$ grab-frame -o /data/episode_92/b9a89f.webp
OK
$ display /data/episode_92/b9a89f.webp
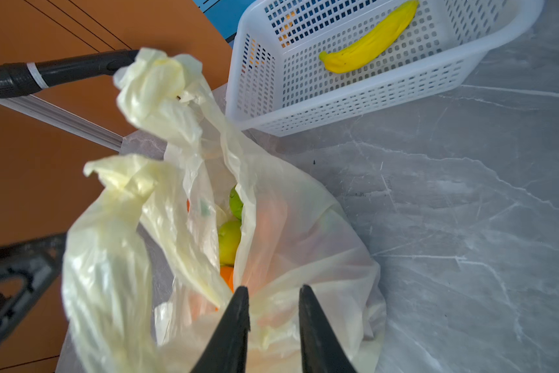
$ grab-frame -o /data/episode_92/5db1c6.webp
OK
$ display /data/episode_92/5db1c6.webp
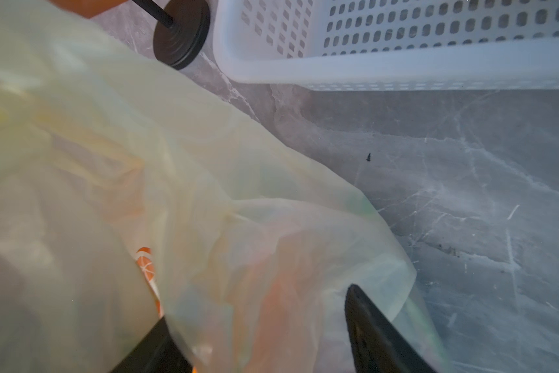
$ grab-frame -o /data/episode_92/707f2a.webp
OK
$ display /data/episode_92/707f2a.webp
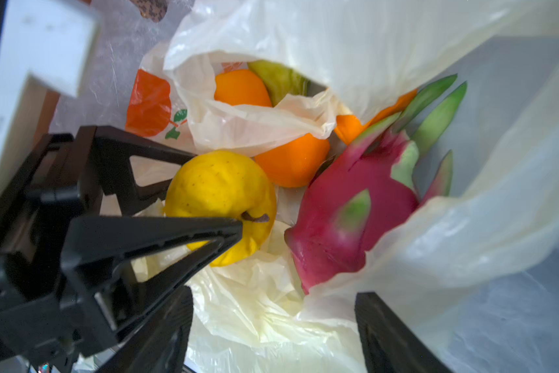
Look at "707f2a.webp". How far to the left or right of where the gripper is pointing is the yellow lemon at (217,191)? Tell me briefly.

Just about 3.1 cm left.

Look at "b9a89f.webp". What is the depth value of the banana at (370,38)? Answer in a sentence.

It's roughly 32.8 cm from the lens.

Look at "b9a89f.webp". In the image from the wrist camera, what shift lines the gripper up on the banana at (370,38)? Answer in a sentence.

Translate 15.0 cm right and 10.5 cm up.

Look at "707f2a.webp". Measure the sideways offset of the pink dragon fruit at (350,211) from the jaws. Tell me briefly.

Maybe 4.7 cm right.

